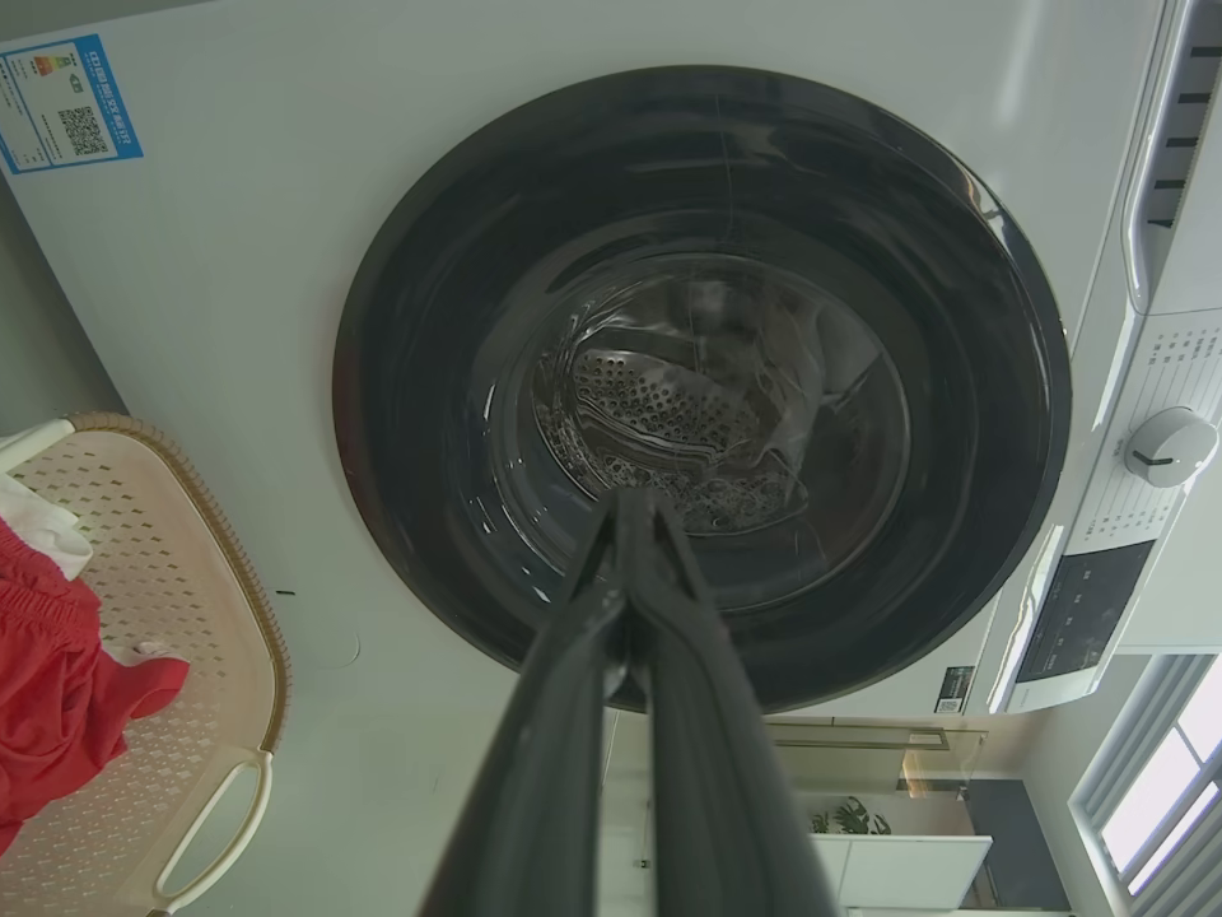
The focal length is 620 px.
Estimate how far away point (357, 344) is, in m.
0.389
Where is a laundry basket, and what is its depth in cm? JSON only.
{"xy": [88, 864], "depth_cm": 38.6}
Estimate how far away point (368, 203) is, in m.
0.373
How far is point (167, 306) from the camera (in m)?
0.424
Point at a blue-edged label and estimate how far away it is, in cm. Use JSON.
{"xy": [47, 97], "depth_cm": 35.7}
